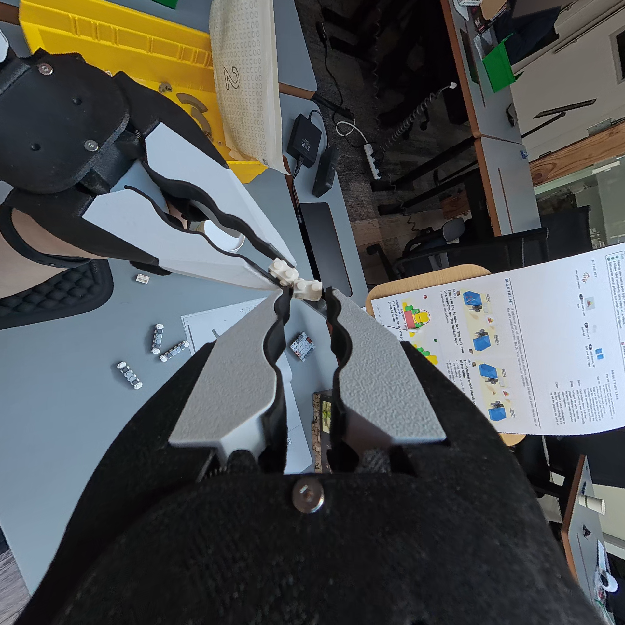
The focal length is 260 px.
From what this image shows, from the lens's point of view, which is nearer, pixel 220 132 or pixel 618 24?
pixel 220 132

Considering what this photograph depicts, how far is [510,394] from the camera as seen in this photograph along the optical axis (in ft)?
1.48

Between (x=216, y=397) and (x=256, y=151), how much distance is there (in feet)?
1.62

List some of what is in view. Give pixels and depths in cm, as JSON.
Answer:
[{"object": "white numbered bag", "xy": [245, 81], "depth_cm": 40.4}, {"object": "small grey studded plate", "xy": [303, 345], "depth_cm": 58.7}, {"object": "grey table", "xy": [67, 423], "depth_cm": 36.7}, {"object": "black padded mat", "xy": [50, 294], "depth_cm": 35.4}]

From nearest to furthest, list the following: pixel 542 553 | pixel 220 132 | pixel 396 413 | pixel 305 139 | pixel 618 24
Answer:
pixel 542 553 → pixel 396 413 → pixel 220 132 → pixel 305 139 → pixel 618 24

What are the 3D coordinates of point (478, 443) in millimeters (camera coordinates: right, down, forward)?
(40, 31, 63)

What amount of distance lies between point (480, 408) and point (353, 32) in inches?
110.63

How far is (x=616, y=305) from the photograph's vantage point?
0.40 meters

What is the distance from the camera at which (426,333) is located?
1.663 feet

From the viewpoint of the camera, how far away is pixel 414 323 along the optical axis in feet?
1.69

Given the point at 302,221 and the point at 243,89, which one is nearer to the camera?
the point at 243,89

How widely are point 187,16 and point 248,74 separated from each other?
0.972 ft

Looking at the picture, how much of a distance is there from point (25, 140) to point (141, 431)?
15.5 cm

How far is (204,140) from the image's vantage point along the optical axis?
0.14 m

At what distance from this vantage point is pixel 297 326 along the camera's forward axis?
1.980 feet

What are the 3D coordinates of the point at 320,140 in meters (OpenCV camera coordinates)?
(0.019, -0.434, 0.662)

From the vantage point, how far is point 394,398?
7.4 cm

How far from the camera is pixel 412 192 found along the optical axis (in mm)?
2311
